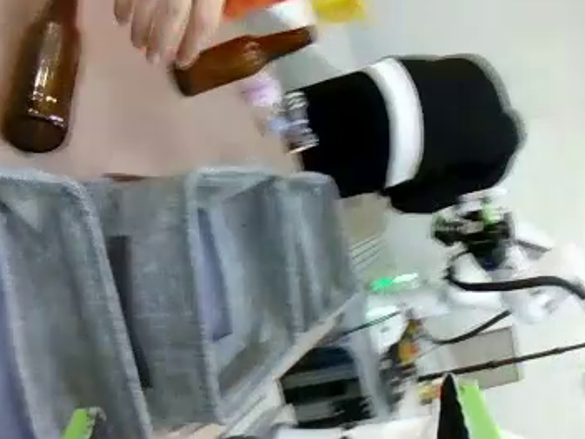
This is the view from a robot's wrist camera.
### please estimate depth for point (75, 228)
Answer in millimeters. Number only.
407

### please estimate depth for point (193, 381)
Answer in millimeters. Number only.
468

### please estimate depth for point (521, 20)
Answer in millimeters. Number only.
3071

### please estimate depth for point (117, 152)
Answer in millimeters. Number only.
593

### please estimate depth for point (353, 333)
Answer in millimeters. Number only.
1998

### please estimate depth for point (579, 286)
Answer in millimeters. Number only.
993

